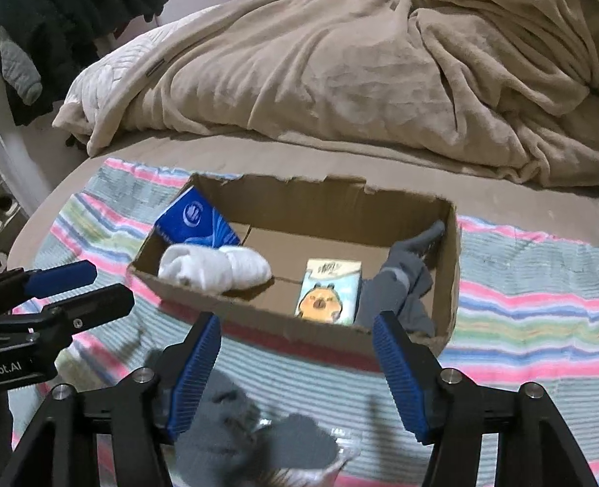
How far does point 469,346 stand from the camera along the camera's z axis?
0.20m

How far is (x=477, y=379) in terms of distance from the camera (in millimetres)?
178

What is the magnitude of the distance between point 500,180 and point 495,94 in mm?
128

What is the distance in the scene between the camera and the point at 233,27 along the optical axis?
524mm

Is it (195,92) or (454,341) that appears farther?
(195,92)

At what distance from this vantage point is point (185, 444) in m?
0.15

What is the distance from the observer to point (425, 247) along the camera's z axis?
225 mm

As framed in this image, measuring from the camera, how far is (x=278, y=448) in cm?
15.6

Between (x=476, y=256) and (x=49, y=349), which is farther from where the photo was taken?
(x=476, y=256)

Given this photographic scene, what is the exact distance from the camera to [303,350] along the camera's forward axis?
8.81 inches

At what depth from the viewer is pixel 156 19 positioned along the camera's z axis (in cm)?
147.8

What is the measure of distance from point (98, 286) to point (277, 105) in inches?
14.57

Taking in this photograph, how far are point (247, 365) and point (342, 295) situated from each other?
0.09 metres

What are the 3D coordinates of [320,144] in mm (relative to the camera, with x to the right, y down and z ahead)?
(32, -155, 454)

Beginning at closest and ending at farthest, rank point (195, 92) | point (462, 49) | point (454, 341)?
point (454, 341), point (462, 49), point (195, 92)

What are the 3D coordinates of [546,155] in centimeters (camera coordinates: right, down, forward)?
(35.0, -12.1, 30.5)

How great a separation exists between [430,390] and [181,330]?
23.6cm

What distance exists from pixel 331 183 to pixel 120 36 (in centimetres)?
179.5

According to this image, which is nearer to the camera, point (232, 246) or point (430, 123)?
point (232, 246)

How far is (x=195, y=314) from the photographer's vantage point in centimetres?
26.1

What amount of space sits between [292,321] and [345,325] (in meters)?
0.04

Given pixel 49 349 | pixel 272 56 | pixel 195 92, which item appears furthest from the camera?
pixel 195 92

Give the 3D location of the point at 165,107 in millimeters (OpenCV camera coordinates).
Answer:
(-260, -262, 502)
